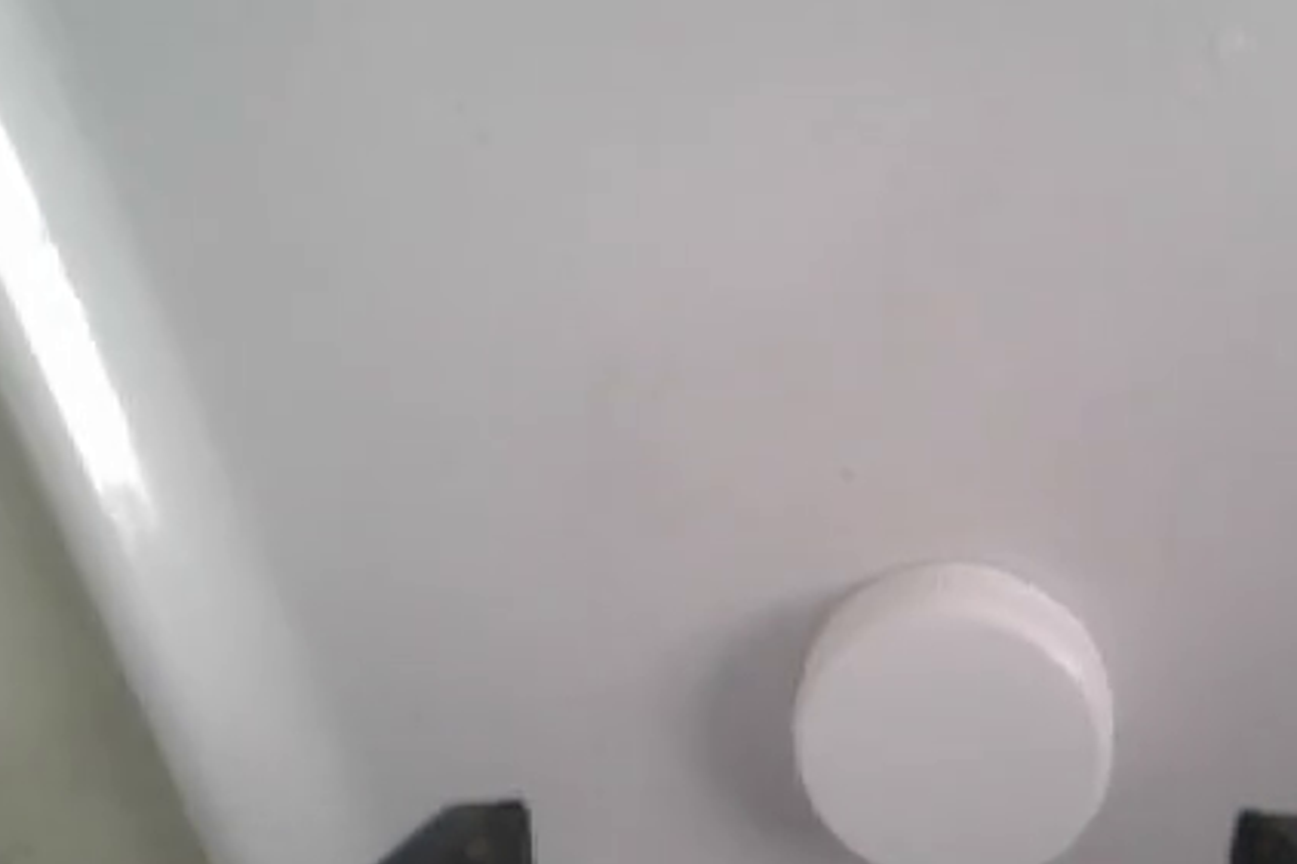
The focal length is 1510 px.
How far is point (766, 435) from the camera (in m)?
0.183
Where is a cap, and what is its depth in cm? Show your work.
Pixel: (957, 724)
Edge pixels: (791, 727), (1114, 727)
Apparent span = 1114 − 791 = 323 px
Actual span ≈ 3.9 cm
Distance = focal length × actual span ÷ apparent span = 1510 × 3.9 ÷ 323 = 18.2 cm
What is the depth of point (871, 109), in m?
0.167
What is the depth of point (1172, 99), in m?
0.163
